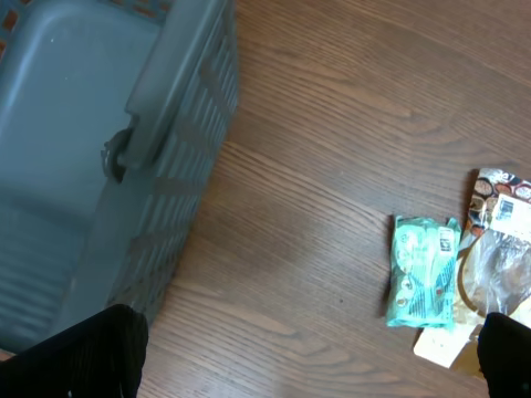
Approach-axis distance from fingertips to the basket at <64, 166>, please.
28.1 cm

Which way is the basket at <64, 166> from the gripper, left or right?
left

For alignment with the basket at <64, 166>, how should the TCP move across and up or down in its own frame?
25.7 cm left / 6.1 cm down

